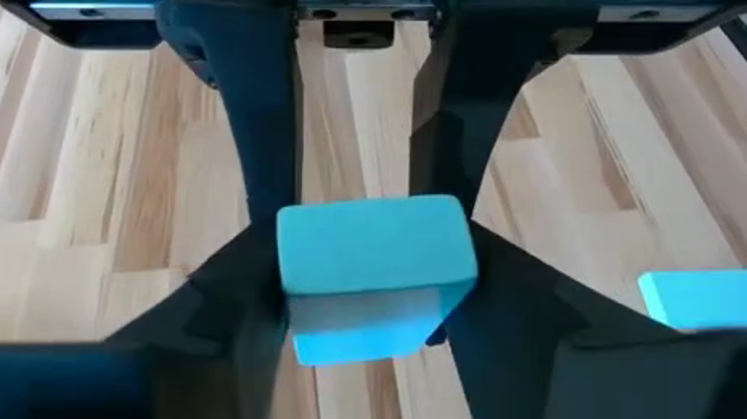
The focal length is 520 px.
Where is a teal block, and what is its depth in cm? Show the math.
Pixel: (376, 254)
Endpoints: (283, 288), (476, 268)
Size in pixels = √((476 - 283)² + (288 - 268)²) = 194 px
Actual size ≈ 3.0 cm
Depth = focal length · actual size / size in pixels = 520 · 3.0 / 194 = 8.0 cm
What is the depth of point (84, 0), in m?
0.127
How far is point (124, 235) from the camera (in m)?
0.354
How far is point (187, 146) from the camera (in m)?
0.396
